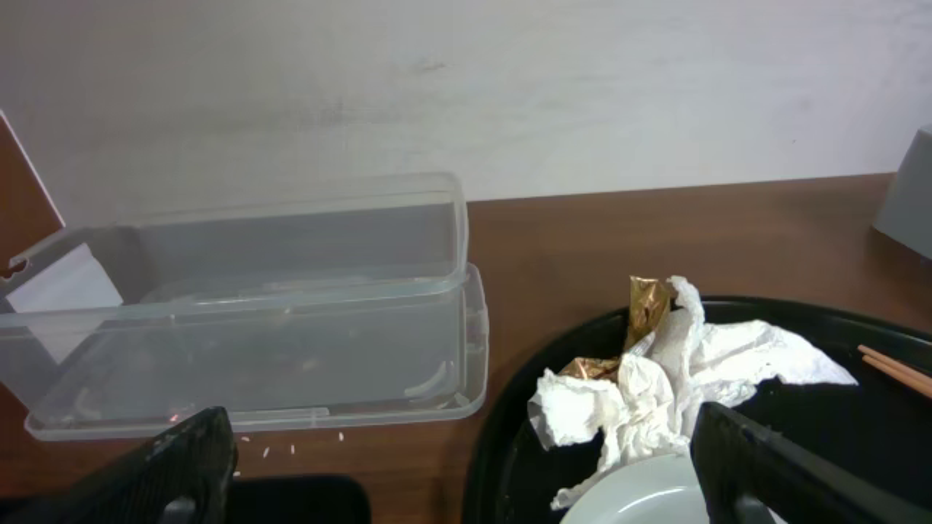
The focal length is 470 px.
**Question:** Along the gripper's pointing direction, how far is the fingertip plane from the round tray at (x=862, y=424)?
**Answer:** ~6 inches

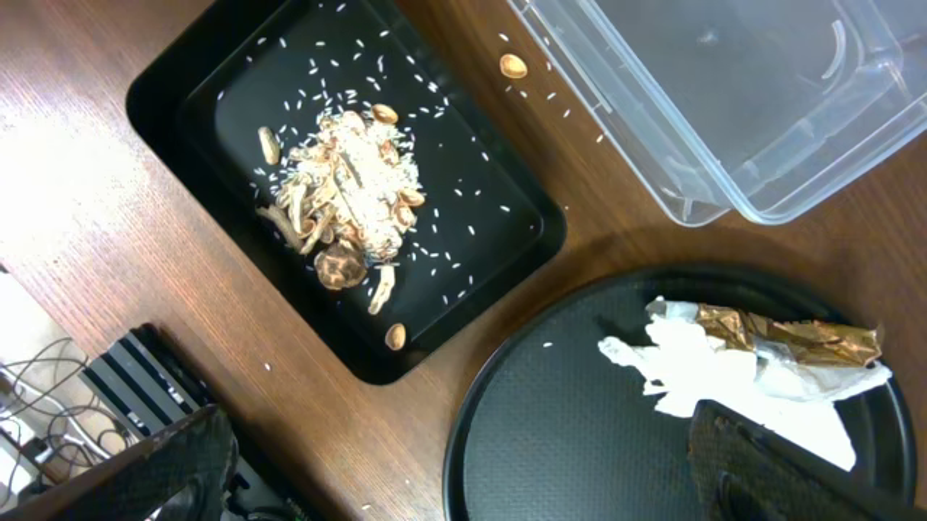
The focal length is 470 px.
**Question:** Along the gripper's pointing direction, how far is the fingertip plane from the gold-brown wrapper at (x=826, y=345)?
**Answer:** ~8 inches

